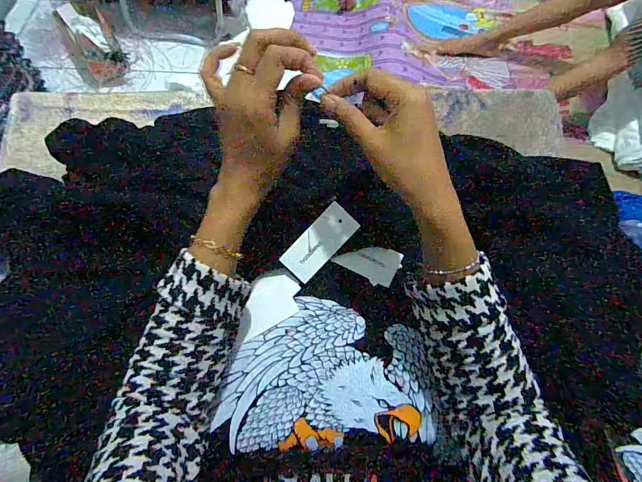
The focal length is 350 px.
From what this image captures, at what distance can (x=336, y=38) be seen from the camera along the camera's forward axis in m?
1.074

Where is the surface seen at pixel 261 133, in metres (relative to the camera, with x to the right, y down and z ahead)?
(-0.049, -0.088, 0.291)

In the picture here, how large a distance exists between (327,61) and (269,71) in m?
0.841

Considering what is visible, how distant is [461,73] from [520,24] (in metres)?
0.249

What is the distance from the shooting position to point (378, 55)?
1010mm

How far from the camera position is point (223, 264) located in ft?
1.006

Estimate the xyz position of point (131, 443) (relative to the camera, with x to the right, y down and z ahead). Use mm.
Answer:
(-139, 148, 261)

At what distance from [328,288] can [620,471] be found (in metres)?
0.434

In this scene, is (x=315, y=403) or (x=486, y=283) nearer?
(x=486, y=283)

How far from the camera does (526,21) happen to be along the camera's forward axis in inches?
41.13

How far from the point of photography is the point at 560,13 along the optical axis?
1.003 metres

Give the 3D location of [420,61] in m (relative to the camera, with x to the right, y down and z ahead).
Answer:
(0.284, -0.513, 1.014)

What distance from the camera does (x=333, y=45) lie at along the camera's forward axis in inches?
41.80

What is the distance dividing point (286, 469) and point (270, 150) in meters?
0.310

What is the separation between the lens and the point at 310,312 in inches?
15.44

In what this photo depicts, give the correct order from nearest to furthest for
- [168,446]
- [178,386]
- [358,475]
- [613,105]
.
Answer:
[168,446] < [178,386] < [358,475] < [613,105]

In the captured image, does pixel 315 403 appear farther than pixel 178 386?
Yes

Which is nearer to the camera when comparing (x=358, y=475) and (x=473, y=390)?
(x=473, y=390)

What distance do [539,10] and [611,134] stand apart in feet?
1.423

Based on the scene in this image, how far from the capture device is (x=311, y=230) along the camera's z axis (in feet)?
1.279

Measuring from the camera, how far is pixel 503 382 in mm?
297

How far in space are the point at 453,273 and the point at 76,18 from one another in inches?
50.91

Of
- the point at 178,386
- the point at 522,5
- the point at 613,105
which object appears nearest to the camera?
the point at 178,386
